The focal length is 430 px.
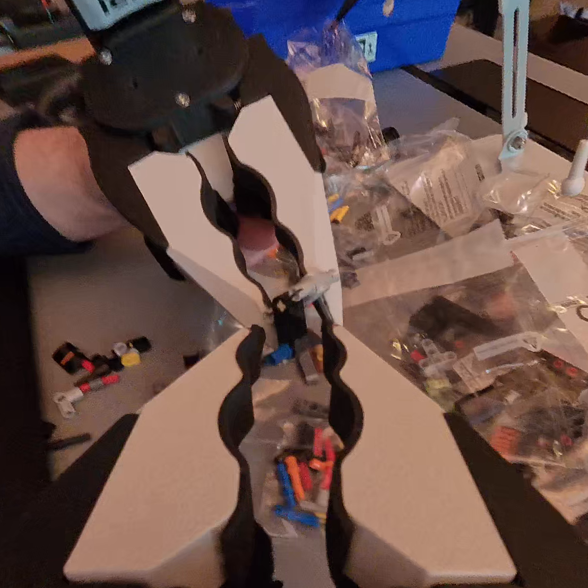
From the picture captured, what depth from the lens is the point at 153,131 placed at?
19.3cm

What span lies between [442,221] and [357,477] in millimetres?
288

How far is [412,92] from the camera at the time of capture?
0.596 meters

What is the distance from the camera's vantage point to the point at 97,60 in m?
0.205

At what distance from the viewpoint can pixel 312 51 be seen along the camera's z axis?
529 mm

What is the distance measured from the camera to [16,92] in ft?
1.978

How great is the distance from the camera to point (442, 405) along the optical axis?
24.1 cm

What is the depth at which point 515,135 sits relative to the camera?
43.2 cm

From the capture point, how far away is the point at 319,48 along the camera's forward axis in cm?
53.1

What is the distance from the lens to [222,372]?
10.5 cm

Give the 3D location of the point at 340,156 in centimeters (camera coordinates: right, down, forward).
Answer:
(4.3, -11.9, 42.6)

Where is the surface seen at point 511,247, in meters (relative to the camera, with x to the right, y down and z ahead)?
(0.149, -0.027, 0.303)

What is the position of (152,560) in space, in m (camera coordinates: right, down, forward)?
(-0.021, 0.040, 0.058)
